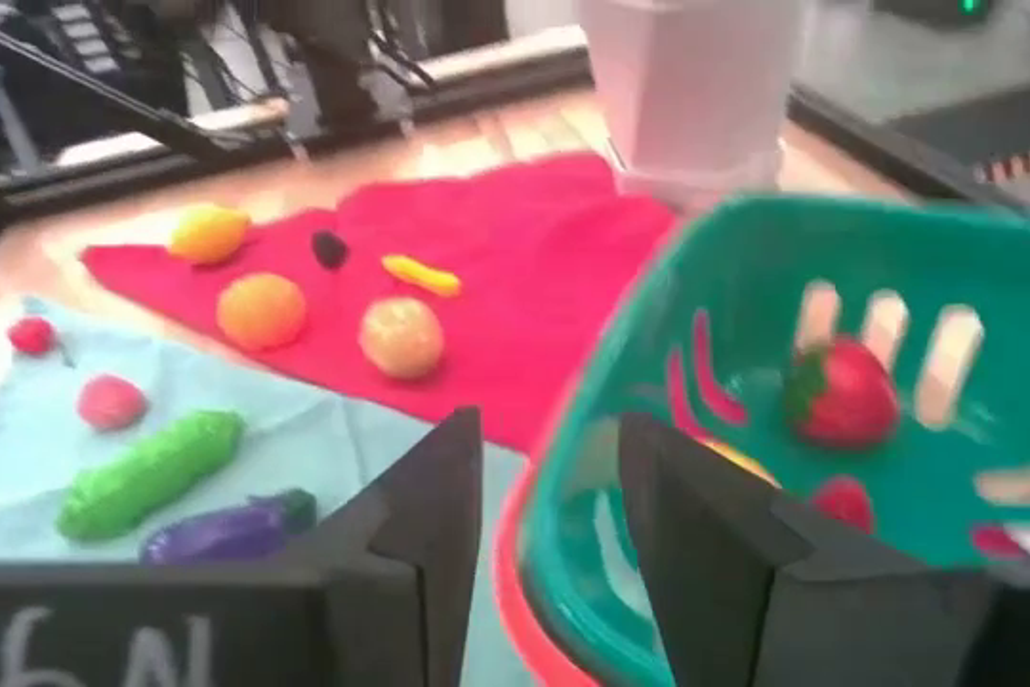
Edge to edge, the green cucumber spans 33 millimeters.
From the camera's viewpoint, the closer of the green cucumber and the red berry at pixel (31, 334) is the green cucumber.
